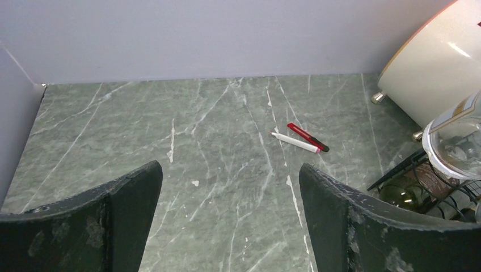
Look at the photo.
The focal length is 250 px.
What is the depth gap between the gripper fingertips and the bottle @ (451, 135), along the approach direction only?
Roughly 116 millimeters.
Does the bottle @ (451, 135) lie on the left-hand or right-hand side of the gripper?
Right.
